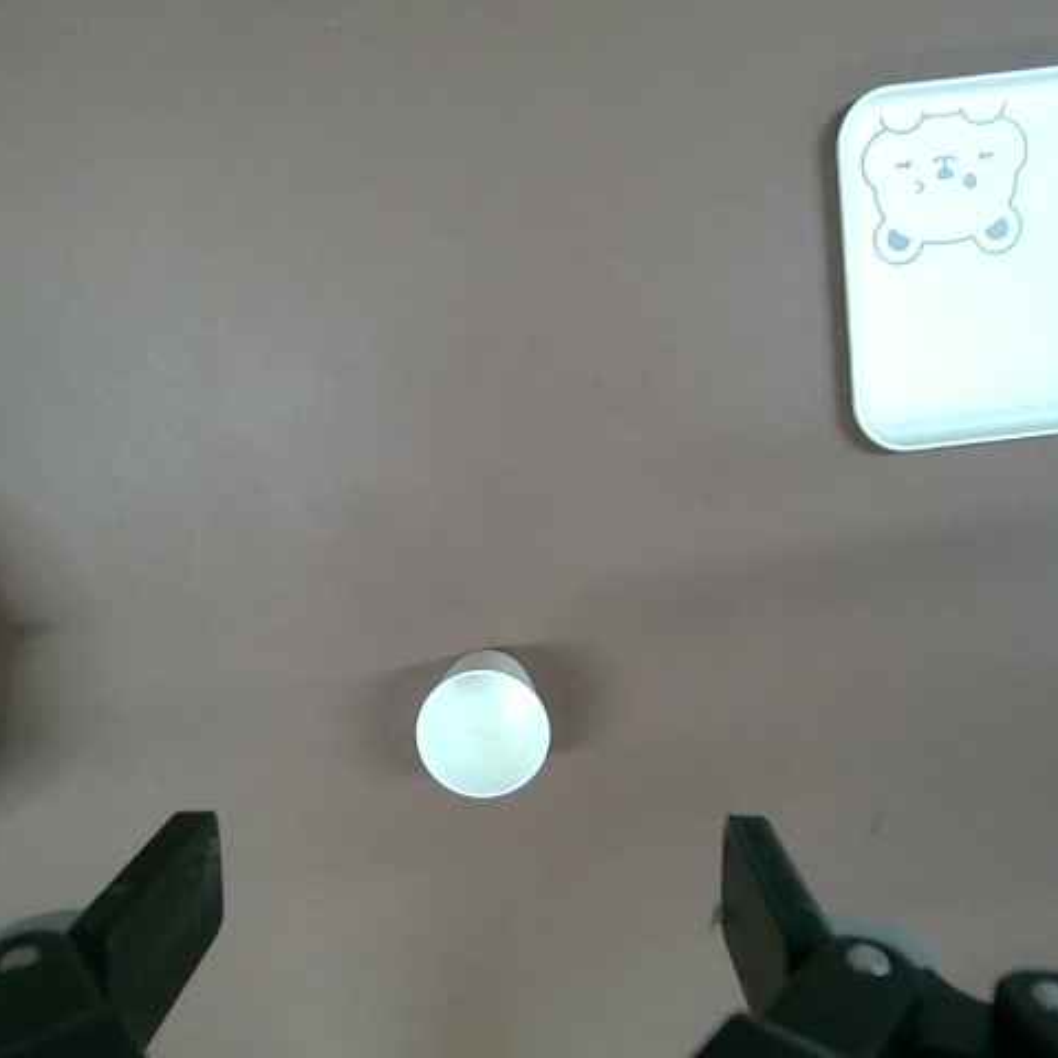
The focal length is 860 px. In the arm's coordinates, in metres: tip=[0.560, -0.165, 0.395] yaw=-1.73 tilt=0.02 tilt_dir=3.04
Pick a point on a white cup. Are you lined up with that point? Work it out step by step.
White cup: pixel (505, 750)
Going straight down, the gripper lands at: (509, 568)
Error right in the image ≈ -0.002 m
Error up in the image ≈ -0.094 m
Image right, in the arm's axes = (cos(yaw), sin(yaw)) = (cos(-1.73), sin(-1.73)) = (-0.159, -0.987)
Image up, in the arm's axes = (-sin(yaw), cos(yaw)) = (0.987, -0.159)
Move = error right · image right + error up · image up = -0.002 · (-0.159, -0.987) + (-0.094) · (0.987, -0.159) = (-0.092, 0.017) m
Target = tip + move = (0.560, -0.165) + (-0.092, 0.017) = (0.468, -0.148) m
Distance to move = √((-0.092)² + 0.017²) = 0.094 m
Lined up (within 0.02 m)? 0.094 ≥ 0.02, so no
